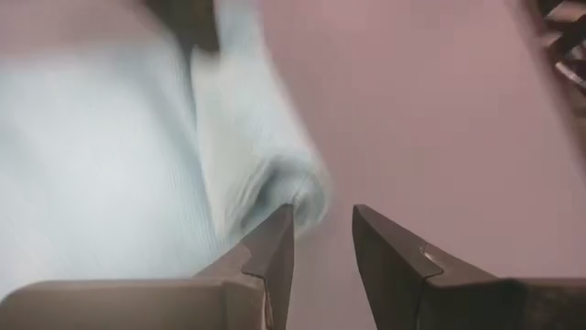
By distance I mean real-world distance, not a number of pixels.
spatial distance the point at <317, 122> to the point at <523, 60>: 203 millimetres
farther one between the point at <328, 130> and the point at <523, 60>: the point at <523, 60>
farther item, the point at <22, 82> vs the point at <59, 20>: the point at <59, 20>
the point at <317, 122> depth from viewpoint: 196 millimetres
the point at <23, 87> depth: 177 millimetres
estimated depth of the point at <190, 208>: 157 millimetres
